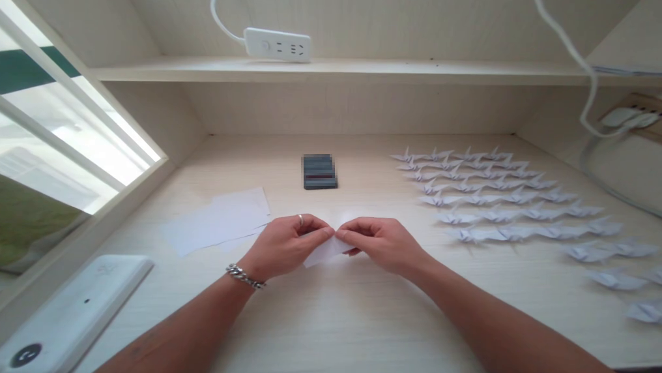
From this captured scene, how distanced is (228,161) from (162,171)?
141 mm

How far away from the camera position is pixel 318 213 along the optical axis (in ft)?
1.213

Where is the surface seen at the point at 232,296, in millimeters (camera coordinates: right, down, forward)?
(-96, 143, 195)

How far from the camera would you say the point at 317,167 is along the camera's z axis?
48.8cm

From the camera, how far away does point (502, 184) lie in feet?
1.418

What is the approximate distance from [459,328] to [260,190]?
40.1 cm

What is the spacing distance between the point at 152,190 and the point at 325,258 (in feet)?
1.278

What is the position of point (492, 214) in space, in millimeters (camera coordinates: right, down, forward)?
(289, 67, 364)

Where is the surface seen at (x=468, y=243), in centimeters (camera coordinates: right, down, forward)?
(22.2, 12.3, 32.5)

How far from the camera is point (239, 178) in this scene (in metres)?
0.461

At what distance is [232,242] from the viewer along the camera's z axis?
1.065 ft

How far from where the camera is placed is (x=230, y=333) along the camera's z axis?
0.196m

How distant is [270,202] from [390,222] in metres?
0.242

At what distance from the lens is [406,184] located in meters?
0.441

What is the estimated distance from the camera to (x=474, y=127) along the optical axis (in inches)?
25.98

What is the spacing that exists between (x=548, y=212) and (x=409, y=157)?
0.970 ft

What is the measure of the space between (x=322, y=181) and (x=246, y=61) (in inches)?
13.05

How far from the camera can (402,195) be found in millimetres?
410
